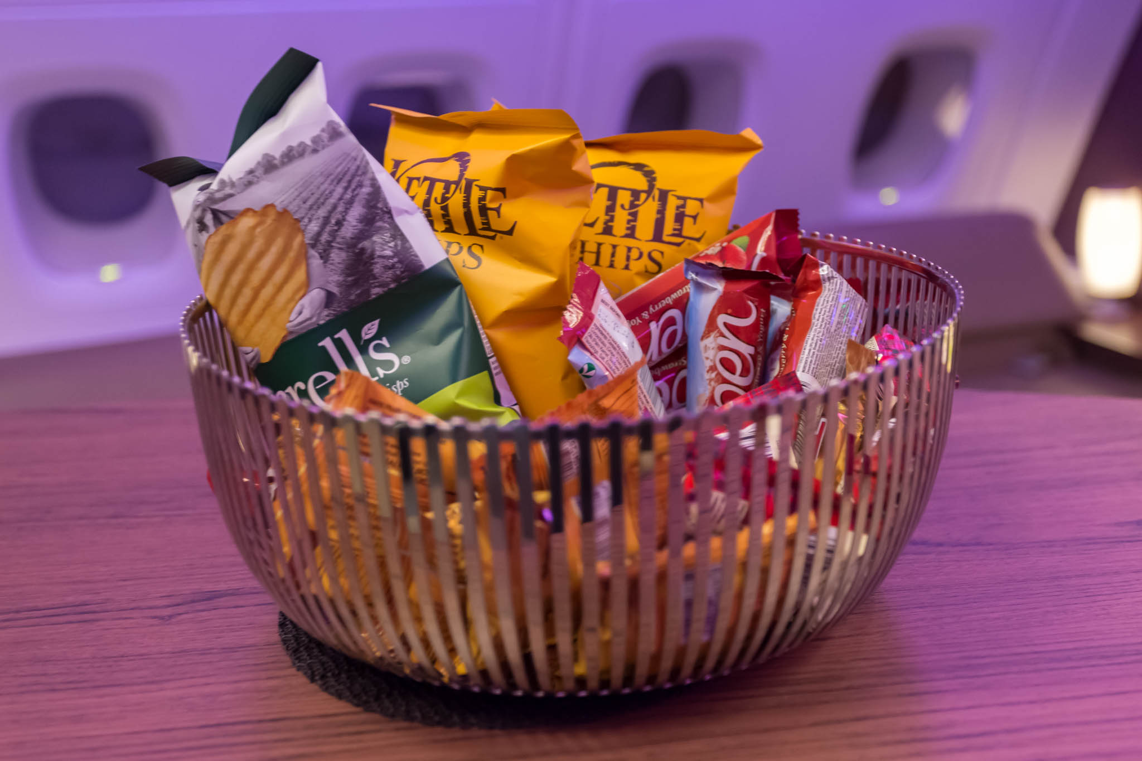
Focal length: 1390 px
Prompt: How far is the wire snack basket at [587, 512] to the red and white snack bar wrapper at [674, 286]? (Unit: cm)
Response: 17.5 cm

Prompt: When you look at this picture and think about how far things are from the camera, which would you say is nearer, the black mesh coaster or the red and white snack bar wrapper at [674, 286]?
Response: The black mesh coaster

Prompt: Set the gripper width for the red and white snack bar wrapper at [674, 286]: how wide is it? (Unit: cm)
Response: 3.4 cm

Prompt: Which is the closer of the two, the green tyrrells crisps bag at [328, 260] or the wire snack basket?
Response: The wire snack basket

Prompt: How far away does the yellow kettle chips bag at [505, 228] sit from the point where this was shot? (Unit: cm)
Response: 54.1 cm

